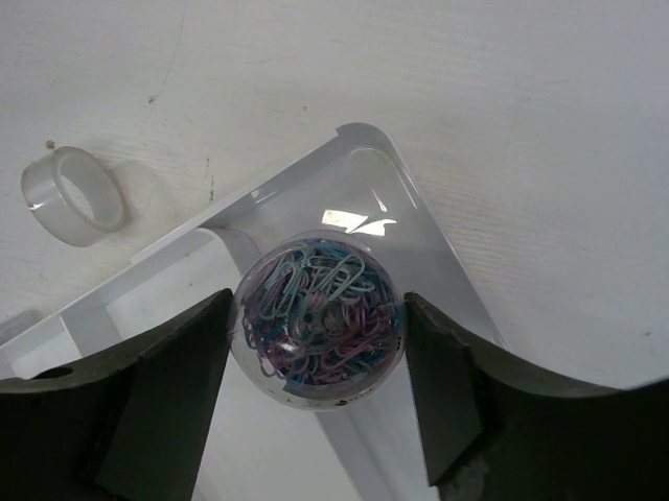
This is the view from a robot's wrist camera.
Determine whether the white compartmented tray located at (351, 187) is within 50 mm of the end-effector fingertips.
no
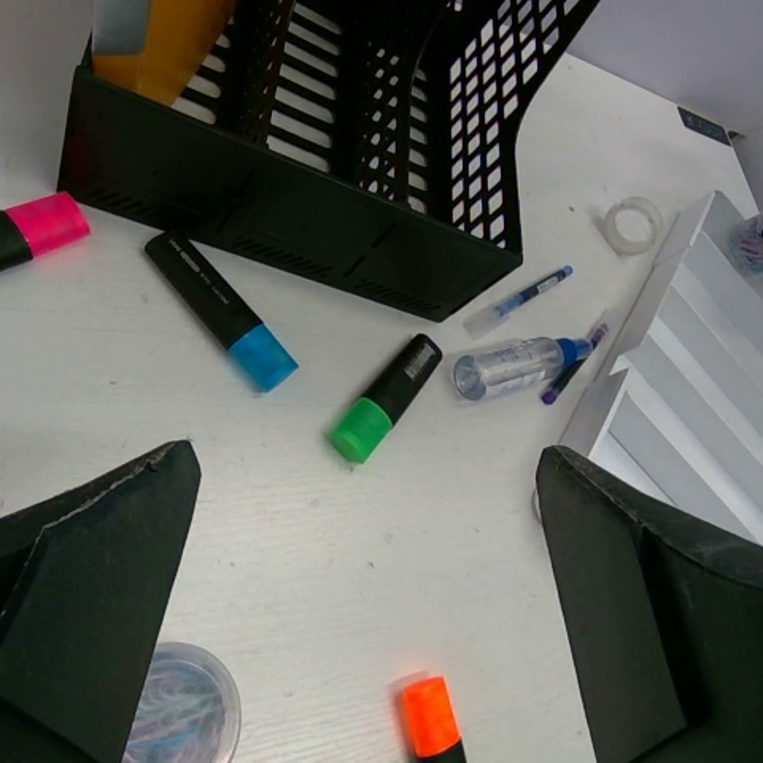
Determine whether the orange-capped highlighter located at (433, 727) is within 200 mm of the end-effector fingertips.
no
